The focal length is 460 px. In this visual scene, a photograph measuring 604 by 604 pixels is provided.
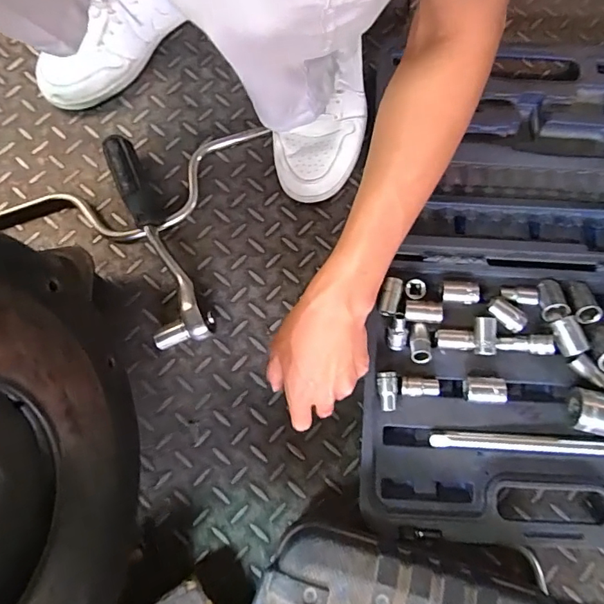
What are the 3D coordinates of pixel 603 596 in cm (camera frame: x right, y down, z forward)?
(30.7, 29.8, 47.1)

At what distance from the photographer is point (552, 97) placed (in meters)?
0.500

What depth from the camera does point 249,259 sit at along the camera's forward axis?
1.797 feet

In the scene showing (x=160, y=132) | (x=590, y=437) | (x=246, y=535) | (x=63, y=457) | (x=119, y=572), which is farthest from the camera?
(x=160, y=132)

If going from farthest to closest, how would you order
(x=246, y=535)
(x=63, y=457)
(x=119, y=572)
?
(x=246, y=535) → (x=119, y=572) → (x=63, y=457)

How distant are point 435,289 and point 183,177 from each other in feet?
1.072

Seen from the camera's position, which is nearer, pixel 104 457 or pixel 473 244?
pixel 104 457

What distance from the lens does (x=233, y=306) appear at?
541 mm

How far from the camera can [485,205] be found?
508 millimetres

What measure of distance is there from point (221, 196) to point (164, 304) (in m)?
0.142

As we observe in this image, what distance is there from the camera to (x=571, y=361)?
46.6 centimetres

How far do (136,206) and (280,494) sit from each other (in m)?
0.345

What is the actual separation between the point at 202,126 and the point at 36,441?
397mm

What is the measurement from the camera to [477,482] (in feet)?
1.560

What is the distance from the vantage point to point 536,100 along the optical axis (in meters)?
0.511

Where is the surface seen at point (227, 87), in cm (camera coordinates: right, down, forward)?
(-9.3, -27.2, 57.5)

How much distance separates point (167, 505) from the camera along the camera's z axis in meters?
0.514

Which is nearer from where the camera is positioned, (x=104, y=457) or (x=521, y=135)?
(x=104, y=457)

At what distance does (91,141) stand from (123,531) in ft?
1.431

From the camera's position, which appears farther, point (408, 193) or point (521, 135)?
point (521, 135)

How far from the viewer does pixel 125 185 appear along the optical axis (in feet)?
1.709

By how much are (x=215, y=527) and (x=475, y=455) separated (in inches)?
10.94

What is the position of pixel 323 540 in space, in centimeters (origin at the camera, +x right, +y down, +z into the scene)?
(2.1, 21.0, 43.1)
